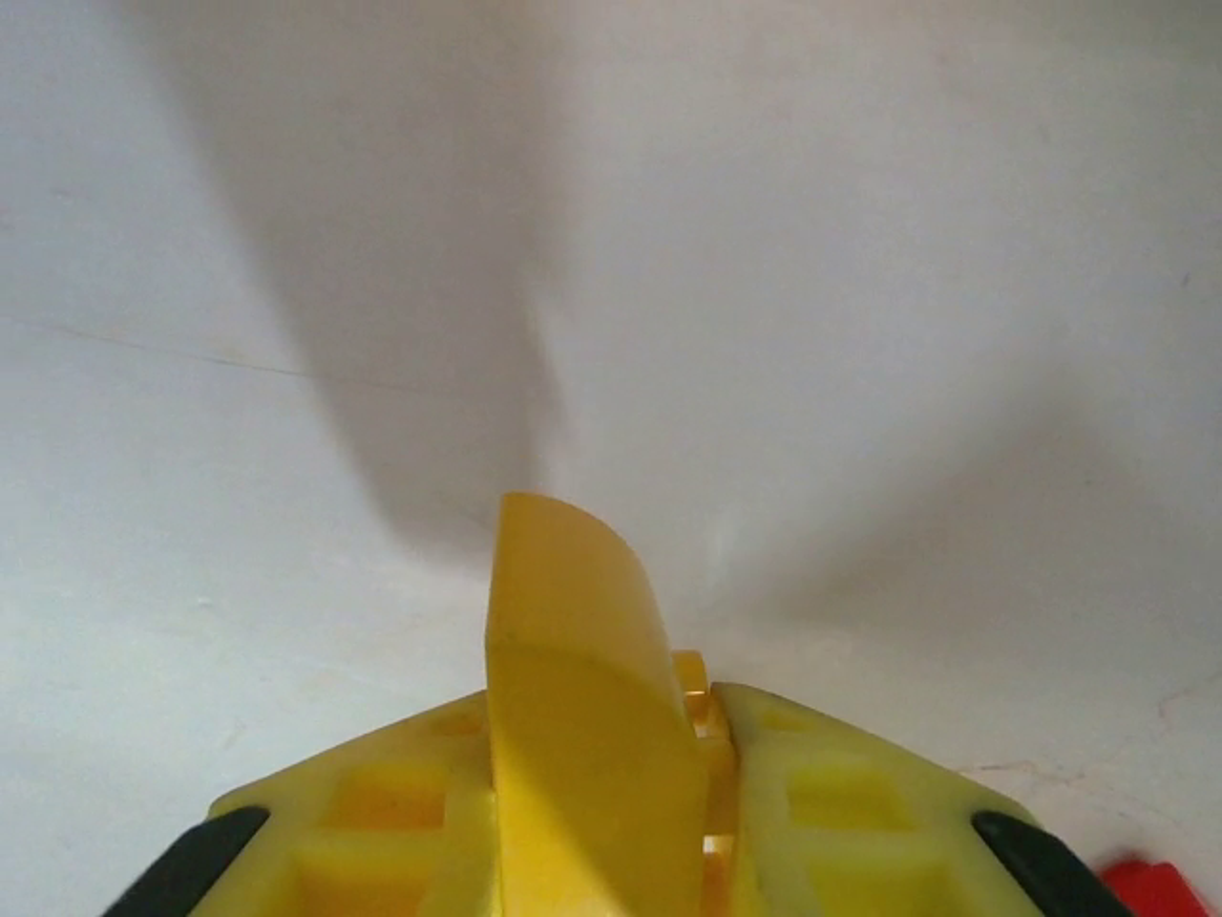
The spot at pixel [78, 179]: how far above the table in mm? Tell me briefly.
Its height is 0 mm.

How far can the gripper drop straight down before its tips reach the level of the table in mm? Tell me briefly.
The tips are 21 mm up.

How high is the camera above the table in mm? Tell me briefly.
It's 100 mm up.

